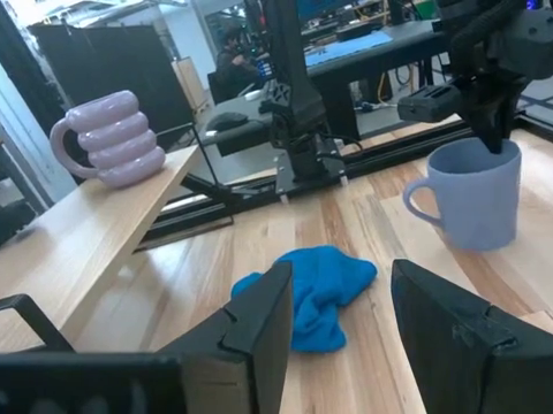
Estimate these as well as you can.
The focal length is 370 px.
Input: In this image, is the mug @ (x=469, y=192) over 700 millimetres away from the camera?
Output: no
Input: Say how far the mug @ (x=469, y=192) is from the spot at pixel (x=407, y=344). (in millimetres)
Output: roughly 289 millimetres
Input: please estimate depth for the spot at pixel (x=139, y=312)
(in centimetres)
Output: Roughly 50.7 centimetres.
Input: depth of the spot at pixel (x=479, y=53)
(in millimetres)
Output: Looks like 320 millimetres.
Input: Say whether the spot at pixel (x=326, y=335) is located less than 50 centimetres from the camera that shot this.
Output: yes
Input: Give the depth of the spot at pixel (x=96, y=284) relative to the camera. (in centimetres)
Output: 28.4 centimetres.
